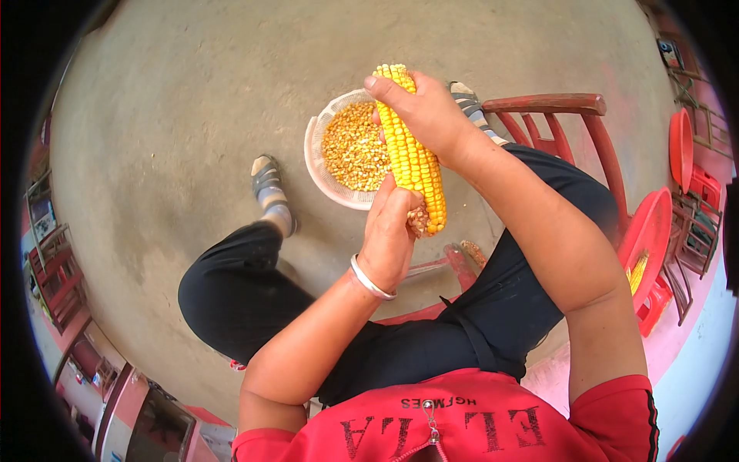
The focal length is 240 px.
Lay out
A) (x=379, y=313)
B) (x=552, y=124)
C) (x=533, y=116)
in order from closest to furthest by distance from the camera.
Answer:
(x=552, y=124) < (x=533, y=116) < (x=379, y=313)

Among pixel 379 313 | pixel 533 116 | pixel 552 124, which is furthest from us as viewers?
pixel 379 313

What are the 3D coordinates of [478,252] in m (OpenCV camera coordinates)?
(0.318, 0.052, 0.741)

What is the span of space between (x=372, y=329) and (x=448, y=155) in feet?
1.133

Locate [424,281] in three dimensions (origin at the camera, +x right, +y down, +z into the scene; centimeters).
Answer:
(14.1, 14.9, 78.9)

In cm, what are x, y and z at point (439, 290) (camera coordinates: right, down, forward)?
(20.5, 19.4, 82.4)

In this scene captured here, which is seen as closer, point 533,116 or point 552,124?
point 552,124

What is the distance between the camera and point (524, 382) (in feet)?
3.522

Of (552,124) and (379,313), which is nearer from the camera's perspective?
(552,124)

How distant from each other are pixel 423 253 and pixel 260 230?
491mm

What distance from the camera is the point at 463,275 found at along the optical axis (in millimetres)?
580

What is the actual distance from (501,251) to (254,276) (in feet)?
1.221

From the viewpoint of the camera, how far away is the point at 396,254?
0.692ft

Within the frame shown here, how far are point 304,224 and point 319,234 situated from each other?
53 millimetres

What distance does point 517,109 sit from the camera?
1.328ft

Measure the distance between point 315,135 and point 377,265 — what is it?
42.3 centimetres

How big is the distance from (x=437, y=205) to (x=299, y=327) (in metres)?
0.193

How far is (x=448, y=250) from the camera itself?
0.708m

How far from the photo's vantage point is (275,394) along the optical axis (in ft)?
0.672

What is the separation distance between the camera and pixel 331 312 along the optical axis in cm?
22.2

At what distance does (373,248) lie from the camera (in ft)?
0.690

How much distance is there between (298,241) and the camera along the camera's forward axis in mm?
684
